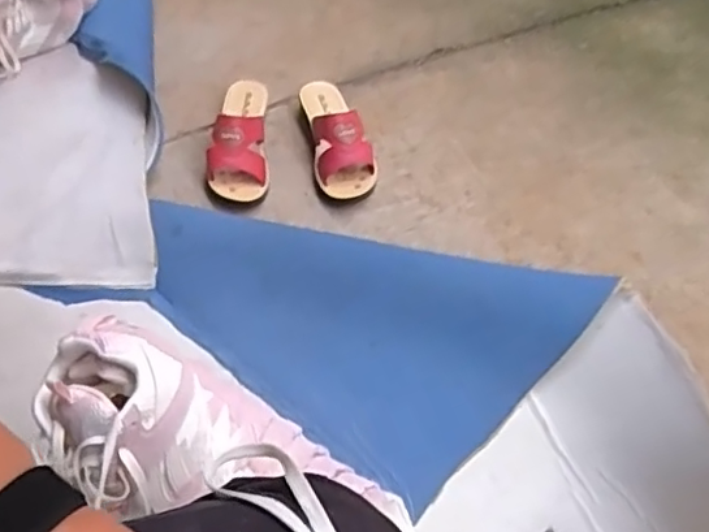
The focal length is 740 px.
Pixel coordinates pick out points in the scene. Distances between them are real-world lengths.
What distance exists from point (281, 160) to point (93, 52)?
342mm

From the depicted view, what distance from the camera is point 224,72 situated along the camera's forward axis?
116.1 centimetres

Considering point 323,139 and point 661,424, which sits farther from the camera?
point 323,139

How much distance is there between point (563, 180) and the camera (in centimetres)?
111.0

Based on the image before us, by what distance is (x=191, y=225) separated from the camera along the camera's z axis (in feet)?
3.017

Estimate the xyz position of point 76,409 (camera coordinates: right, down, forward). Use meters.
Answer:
(-0.215, 0.110, 0.553)

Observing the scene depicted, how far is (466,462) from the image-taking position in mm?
842

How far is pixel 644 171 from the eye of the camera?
1.127 metres

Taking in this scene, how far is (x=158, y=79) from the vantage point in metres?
1.113

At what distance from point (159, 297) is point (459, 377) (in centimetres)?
37.2

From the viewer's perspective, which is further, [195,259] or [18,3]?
[18,3]

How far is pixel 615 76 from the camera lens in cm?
124.9

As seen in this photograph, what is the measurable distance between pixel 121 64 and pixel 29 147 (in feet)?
0.581

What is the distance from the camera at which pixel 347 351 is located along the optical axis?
85.9 centimetres

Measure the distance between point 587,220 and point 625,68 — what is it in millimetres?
351

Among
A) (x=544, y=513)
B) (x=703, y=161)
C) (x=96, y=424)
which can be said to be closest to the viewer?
(x=96, y=424)

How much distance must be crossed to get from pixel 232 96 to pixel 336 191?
0.221 m

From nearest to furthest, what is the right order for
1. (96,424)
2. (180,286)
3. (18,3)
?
(96,424)
(180,286)
(18,3)

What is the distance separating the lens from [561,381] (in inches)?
34.48

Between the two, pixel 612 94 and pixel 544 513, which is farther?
pixel 612 94

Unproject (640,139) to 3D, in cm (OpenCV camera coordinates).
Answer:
(43.1, -19.1, 116.3)

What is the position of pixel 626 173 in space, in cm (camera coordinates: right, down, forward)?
(39.6, -13.6, 112.4)

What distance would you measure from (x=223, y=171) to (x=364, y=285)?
0.279 metres
